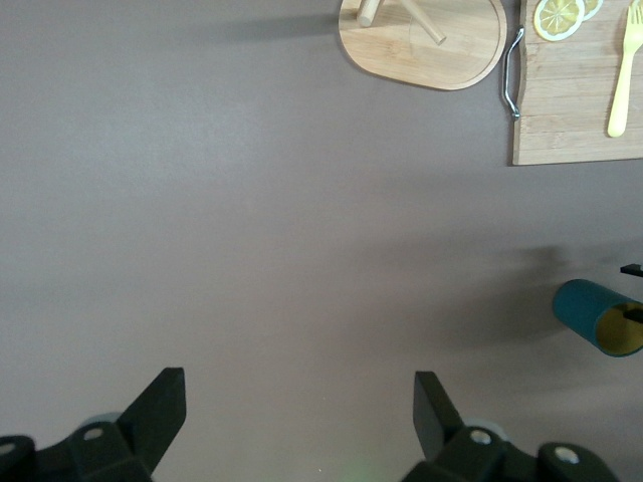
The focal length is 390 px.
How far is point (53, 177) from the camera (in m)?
0.533
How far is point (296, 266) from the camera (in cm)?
57.4
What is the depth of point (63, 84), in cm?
50.8
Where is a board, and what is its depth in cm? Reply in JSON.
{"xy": [574, 99], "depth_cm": 51.8}
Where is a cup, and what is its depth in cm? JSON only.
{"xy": [592, 311], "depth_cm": 52.1}
